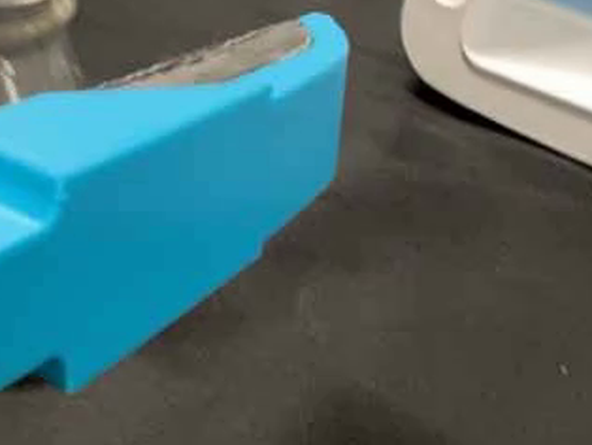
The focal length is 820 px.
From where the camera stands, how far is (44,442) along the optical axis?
23.7cm

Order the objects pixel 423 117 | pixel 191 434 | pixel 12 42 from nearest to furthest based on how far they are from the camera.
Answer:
pixel 12 42 → pixel 191 434 → pixel 423 117

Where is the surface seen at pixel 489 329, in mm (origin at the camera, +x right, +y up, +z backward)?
(68, -37, -292)

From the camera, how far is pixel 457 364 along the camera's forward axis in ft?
0.915

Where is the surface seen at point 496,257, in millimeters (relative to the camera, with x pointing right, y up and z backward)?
(77, -13, -318)

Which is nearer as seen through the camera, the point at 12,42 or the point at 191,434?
the point at 12,42

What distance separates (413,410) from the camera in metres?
0.264

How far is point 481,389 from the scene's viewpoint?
0.274 meters

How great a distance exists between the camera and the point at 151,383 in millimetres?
255

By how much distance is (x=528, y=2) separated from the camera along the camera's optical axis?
406mm

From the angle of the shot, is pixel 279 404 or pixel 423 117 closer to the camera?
pixel 279 404

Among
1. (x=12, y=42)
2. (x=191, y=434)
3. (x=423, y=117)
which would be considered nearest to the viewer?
(x=12, y=42)

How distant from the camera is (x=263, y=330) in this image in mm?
276

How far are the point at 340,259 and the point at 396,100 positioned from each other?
10.8cm

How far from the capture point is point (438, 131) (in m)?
0.368

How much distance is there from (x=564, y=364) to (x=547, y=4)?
0.666 ft

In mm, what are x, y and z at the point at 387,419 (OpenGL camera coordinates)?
(28, -60, -260)

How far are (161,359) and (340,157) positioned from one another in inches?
4.92

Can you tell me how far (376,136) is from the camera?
0.359 metres

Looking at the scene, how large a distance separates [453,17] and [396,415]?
179 millimetres

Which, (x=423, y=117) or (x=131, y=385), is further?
(x=423, y=117)

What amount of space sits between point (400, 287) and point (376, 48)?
0.519 ft

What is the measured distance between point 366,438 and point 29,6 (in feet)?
0.513
